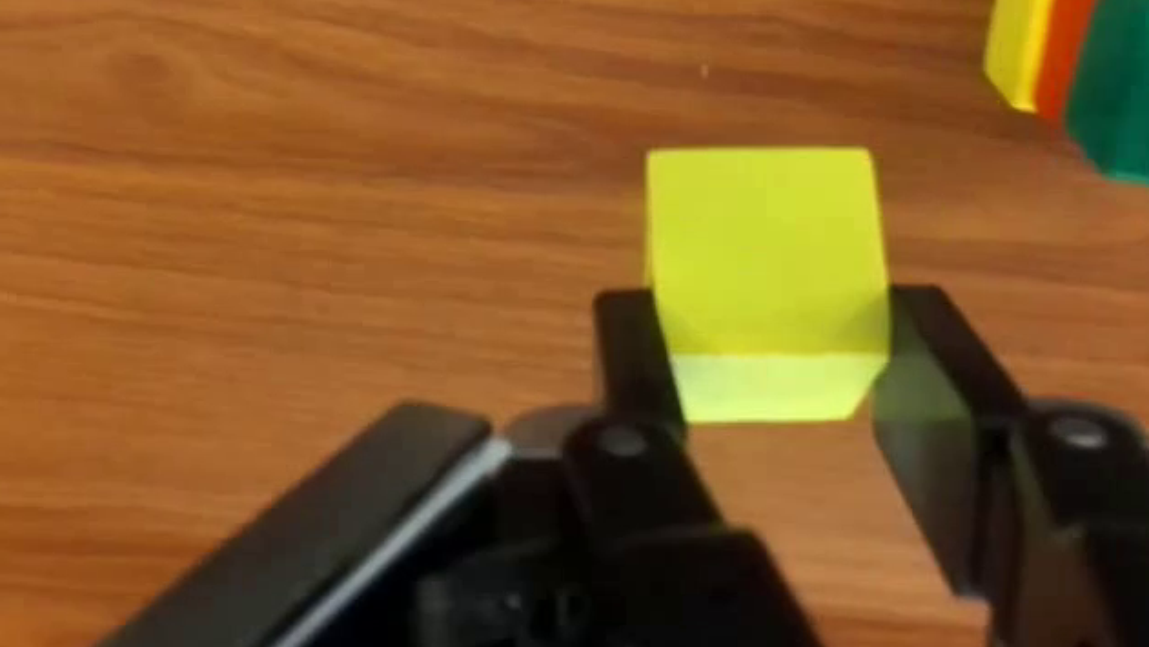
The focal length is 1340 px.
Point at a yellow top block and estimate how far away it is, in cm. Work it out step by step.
Pixel: (760, 215)
Edges: (765, 150), (770, 420)
Size in the image = √((770 - 765)² + (420 - 150)²) = 270 px
Actual size ≈ 3.4 cm
Depth = focal length × actual size / size in the image = 1340 × 3.4 / 270 = 16.9 cm
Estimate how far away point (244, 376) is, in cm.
36.5
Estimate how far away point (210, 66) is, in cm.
33.4
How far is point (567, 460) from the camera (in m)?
0.12
